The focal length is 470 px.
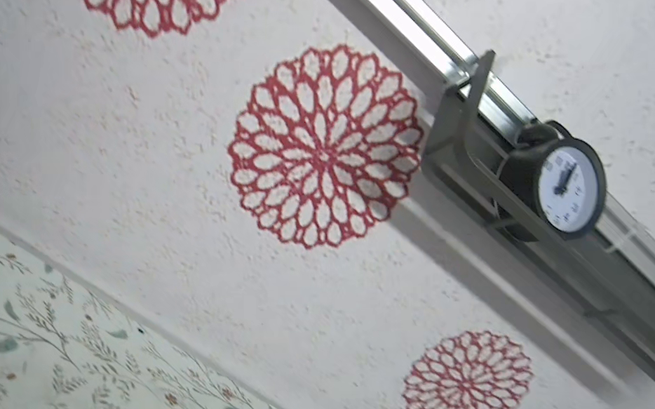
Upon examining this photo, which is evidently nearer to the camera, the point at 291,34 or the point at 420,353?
the point at 291,34

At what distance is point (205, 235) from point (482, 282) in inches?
13.15

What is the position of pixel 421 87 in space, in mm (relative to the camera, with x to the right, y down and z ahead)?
(85, -103, 508)

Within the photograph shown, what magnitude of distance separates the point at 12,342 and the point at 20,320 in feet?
0.089

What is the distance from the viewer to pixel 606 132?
54.9 centimetres

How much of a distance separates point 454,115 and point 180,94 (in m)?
0.255

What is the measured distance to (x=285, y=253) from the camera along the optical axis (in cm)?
54.5

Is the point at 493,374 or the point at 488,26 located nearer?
the point at 488,26

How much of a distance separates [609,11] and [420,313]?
328mm

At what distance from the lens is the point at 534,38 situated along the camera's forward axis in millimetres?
504

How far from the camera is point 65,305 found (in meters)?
0.437

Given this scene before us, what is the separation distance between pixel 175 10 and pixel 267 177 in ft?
0.567

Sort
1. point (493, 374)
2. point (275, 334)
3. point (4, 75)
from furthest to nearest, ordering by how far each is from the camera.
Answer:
1. point (493, 374)
2. point (275, 334)
3. point (4, 75)

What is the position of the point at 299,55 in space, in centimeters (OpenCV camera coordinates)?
(-3.2, -13.1, 47.7)

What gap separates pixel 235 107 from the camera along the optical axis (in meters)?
0.481

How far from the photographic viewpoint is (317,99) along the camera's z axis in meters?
0.494

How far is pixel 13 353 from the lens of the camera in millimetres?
351

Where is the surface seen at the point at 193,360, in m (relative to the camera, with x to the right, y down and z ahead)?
(-0.159, 0.172, 0.518)

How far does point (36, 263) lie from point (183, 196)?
0.170 meters

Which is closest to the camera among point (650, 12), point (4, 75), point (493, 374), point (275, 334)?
point (4, 75)

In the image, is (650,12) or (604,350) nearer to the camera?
(650,12)

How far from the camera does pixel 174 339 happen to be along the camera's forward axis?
1.715 feet

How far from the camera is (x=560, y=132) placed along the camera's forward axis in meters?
0.492
